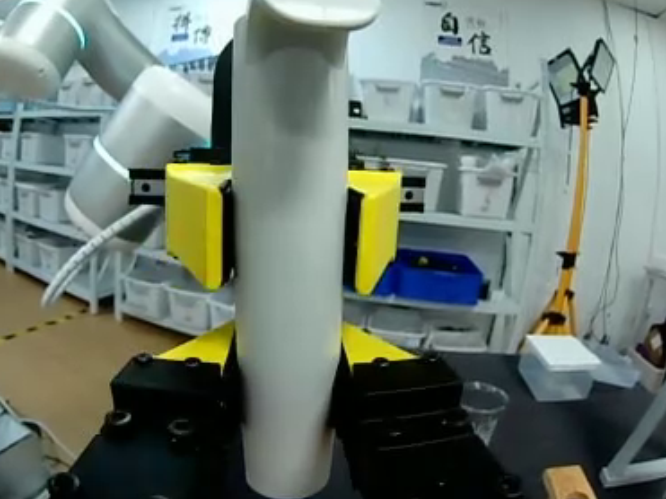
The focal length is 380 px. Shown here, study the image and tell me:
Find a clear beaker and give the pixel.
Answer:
[483,408]

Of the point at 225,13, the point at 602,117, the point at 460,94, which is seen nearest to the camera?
the point at 460,94

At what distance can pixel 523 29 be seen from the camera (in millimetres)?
1998

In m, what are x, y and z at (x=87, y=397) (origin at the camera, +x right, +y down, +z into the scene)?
(-1.058, 0.719, 1.350)

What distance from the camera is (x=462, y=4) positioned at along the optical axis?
6.699 ft

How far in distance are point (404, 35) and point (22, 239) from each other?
3327mm

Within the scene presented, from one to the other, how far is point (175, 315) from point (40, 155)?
5.539ft

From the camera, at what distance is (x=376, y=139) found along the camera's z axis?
2146 mm

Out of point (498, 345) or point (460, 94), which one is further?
point (498, 345)

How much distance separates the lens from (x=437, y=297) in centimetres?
175.9

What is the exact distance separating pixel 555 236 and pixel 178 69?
9.503 ft

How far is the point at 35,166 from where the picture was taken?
7.126ft

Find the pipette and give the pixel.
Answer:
[291, 218]

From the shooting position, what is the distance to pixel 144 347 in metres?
1.943

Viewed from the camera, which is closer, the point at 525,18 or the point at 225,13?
the point at 525,18

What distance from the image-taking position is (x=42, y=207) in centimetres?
225.0

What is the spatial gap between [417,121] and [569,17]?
1.554 meters

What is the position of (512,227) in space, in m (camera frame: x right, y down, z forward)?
(0.883, -0.081, 1.716)

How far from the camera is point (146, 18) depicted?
2405 mm
